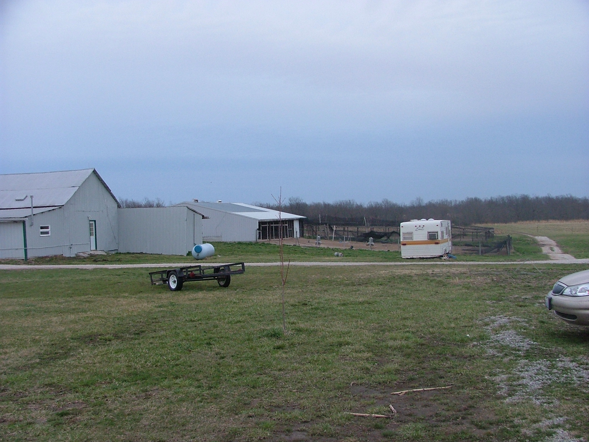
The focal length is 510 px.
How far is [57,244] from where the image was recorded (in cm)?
2891

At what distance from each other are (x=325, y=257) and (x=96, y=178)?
1593 cm

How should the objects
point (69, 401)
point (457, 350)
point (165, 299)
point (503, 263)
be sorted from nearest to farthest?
point (69, 401), point (457, 350), point (165, 299), point (503, 263)

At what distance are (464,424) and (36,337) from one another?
22.1 feet

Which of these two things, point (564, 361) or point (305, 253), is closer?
point (564, 361)

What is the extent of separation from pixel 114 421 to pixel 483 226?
7534cm

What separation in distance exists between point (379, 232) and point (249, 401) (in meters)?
46.9

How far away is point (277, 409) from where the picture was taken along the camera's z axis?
493 cm

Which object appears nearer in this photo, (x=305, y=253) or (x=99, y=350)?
(x=99, y=350)

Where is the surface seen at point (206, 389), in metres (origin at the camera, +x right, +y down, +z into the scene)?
(-0.97, 1.85, 5.54)

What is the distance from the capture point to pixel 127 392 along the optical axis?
5.48 m

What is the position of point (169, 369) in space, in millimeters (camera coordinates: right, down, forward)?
(-1562, 1854, 6324)

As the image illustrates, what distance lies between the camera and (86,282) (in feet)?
51.3

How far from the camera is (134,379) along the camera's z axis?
593cm

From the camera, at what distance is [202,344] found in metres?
7.48

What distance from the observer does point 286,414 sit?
4746 mm

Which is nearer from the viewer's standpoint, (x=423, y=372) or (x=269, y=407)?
(x=269, y=407)

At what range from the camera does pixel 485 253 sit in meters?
34.4

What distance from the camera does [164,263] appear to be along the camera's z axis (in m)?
23.5

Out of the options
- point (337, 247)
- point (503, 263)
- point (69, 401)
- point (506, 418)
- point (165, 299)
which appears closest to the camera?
point (506, 418)

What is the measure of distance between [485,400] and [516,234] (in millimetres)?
60704

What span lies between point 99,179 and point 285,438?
32092 mm

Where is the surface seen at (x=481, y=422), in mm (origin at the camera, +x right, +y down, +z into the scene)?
(1626, 1754, 4410)
